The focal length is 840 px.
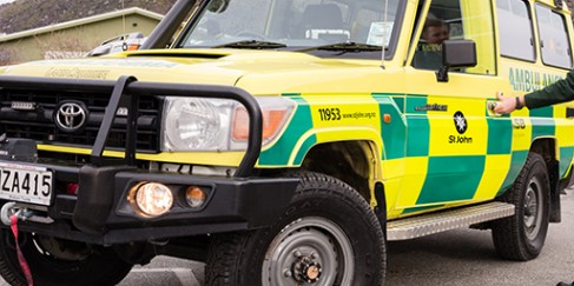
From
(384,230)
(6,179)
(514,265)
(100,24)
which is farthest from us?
(100,24)

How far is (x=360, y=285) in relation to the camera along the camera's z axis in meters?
4.23

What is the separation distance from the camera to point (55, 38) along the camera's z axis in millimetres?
43894

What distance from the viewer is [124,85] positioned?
3744 mm

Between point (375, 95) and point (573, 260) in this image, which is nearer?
point (375, 95)

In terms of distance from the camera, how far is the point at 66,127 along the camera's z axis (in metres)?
4.04

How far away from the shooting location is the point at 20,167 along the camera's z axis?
3.89 m

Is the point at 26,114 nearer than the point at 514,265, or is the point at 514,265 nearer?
the point at 26,114

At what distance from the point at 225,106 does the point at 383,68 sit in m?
1.22

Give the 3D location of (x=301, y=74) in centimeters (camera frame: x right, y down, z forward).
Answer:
(7, -33, 411)

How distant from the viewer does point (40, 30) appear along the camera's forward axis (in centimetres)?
4640

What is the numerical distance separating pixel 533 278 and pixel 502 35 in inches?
70.7

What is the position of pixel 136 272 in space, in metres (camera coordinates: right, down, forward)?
(-1.07, 0.92, 6.09)

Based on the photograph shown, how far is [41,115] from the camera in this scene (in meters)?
4.16

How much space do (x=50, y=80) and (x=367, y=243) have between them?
171 centimetres

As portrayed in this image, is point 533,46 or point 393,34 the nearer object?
point 393,34

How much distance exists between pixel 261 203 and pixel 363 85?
1.07 metres

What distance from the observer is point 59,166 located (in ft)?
12.4

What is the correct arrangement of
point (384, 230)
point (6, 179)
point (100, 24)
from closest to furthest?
1. point (6, 179)
2. point (384, 230)
3. point (100, 24)

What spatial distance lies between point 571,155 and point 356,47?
333 centimetres

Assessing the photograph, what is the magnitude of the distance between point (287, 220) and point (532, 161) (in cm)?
325

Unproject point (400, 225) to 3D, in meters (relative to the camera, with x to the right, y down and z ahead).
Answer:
(0.66, 0.48, 4.87)

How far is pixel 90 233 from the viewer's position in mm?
3701
